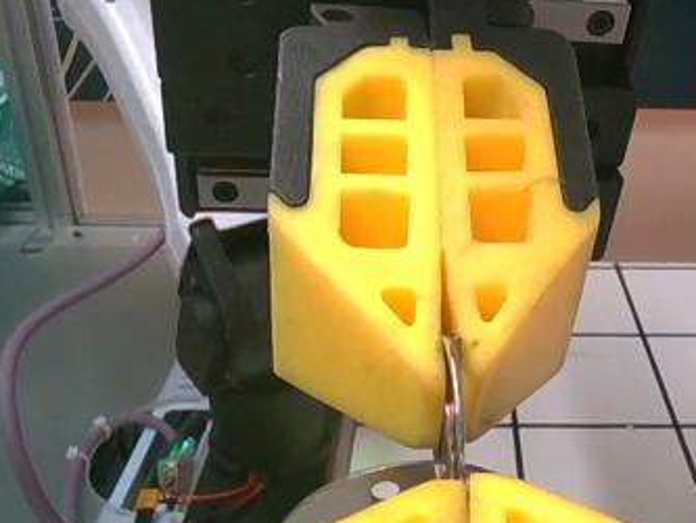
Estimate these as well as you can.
Operator: Point (431, 392) and point (193, 17): which of them is farther from the lens? Return JSON.
Robot: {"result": "point (193, 17)"}
Operator: Point (414, 323) from point (400, 203), distance, in m? Return JSON.
Robot: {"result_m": 0.021}
Operator: In the actual world, point (216, 174) is how far from point (431, 392), in m? Return JSON.
Robot: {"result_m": 0.092}
Operator: What is the distance between the camera and point (216, 174), in m? Return JSON.
Robot: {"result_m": 0.184}
Operator: Where along the depth axis is point (55, 147), counting from the camera, in m? Return JSON.
Robot: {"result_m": 0.741}
Operator: I want to know how far point (312, 178) is from the camera. Answer in m. Return JSON.
Robot: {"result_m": 0.124}
